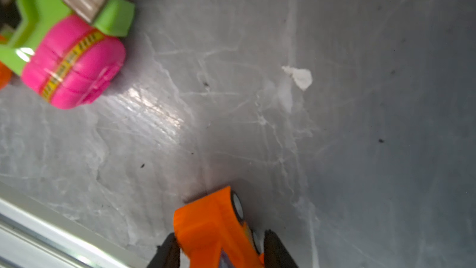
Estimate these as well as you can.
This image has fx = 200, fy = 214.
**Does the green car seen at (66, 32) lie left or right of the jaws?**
left

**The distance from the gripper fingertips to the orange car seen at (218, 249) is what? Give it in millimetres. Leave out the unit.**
18

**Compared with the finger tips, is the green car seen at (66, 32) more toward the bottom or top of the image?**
top

